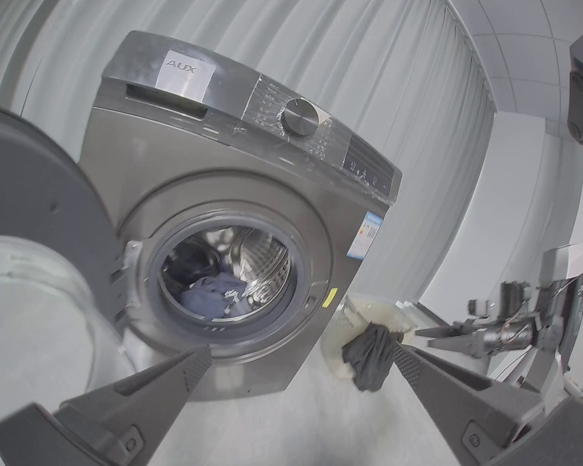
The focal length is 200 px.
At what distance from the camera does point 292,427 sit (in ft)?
1.57

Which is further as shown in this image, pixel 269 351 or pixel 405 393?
pixel 405 393

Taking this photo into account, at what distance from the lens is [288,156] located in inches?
12.16

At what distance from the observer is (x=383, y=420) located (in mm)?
564

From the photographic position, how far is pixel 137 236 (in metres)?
0.27

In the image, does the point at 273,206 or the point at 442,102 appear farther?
the point at 442,102

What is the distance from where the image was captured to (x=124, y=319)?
29.0cm

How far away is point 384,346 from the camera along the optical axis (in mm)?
661

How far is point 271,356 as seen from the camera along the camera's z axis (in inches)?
18.91

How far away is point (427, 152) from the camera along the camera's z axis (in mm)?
1228

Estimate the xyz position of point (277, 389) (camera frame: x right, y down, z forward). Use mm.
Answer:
(-57, 562, 573)

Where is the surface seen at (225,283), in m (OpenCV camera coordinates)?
(-0.222, 0.166, 0.619)

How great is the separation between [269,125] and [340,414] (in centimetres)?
95.9

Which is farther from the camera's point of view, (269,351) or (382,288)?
(382,288)

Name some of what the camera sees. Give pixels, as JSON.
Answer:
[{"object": "open door", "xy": [4, 180]}]

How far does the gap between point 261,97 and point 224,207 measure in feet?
0.59

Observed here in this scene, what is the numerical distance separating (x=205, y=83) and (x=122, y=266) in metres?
0.28

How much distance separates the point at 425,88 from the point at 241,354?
5.974ft
